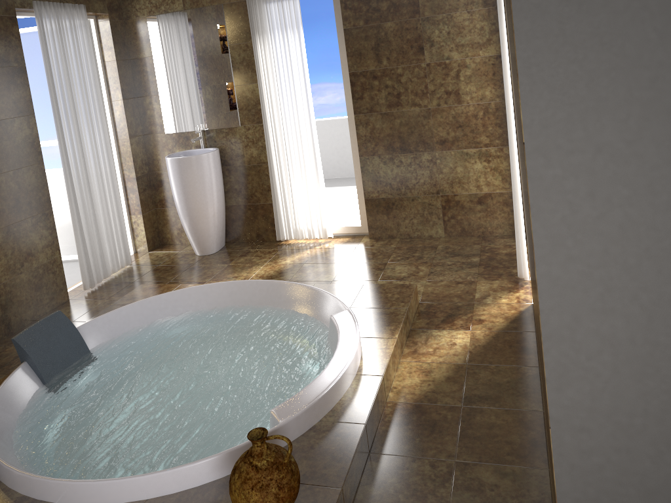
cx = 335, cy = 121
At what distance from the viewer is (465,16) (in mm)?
4335

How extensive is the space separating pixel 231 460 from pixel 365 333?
106 centimetres

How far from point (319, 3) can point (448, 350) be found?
57.2ft

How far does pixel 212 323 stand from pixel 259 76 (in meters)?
2.18

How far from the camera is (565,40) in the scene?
0.63 metres

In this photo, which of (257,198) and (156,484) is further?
(257,198)

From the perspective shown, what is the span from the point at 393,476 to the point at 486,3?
3238 millimetres

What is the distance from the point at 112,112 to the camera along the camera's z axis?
5146mm

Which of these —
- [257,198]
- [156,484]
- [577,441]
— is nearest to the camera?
[577,441]

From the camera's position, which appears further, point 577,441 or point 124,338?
point 124,338

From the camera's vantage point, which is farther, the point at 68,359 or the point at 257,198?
the point at 257,198

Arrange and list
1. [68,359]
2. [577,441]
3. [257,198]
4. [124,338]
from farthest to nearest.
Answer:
[257,198] > [124,338] > [68,359] > [577,441]

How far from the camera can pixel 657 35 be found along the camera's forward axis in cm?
60

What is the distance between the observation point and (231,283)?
3670mm

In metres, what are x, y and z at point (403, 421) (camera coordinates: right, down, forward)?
(0.29, 1.27, 2.40)

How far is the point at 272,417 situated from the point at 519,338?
54.9 inches

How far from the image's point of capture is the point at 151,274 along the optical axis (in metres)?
4.62

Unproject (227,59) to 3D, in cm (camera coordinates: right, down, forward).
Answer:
(-95, -54, 495)

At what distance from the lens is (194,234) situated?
4863 mm

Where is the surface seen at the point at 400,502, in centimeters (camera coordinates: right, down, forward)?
(23, 133, 197)

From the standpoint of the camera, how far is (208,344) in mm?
3147

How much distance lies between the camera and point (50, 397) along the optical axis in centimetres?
278

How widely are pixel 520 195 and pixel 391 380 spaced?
1.45m
